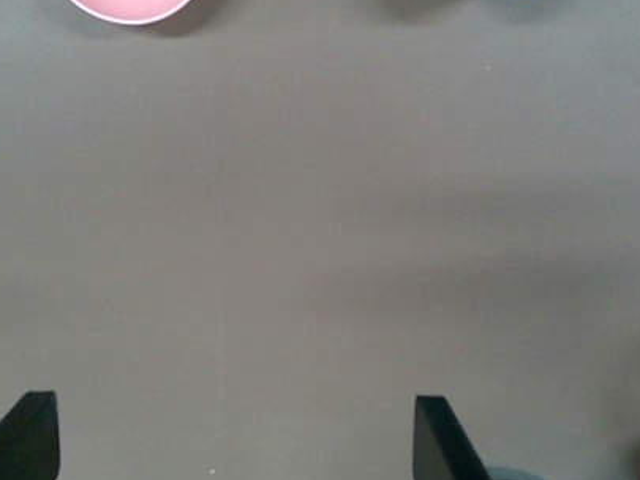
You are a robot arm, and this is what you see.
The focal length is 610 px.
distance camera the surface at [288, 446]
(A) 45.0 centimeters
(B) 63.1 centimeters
(B) 63.1 centimeters
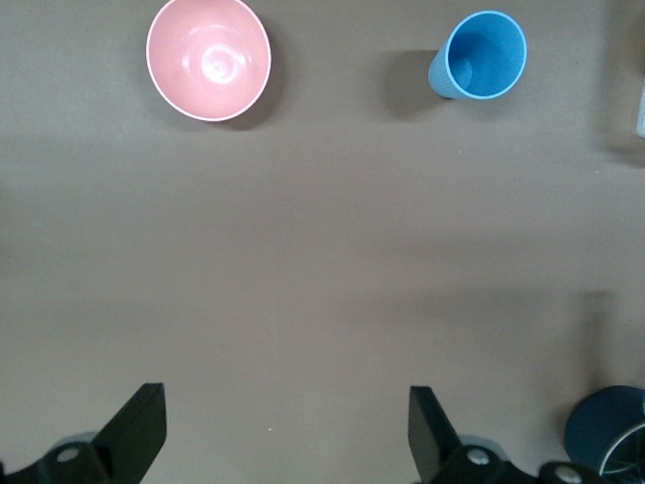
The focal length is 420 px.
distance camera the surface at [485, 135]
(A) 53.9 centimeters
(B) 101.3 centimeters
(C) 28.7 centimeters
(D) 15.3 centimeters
(A) 53.9 centimeters
